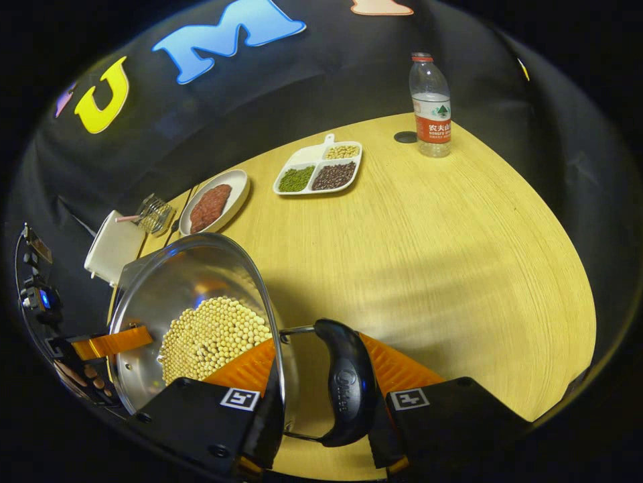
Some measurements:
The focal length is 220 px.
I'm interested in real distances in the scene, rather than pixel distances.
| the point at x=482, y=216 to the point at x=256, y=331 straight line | 305 mm |
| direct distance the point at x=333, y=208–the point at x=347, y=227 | 48 mm |
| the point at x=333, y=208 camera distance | 322 mm |
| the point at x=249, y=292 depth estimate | 188 mm |
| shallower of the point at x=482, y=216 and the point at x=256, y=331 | The point at x=256, y=331 |
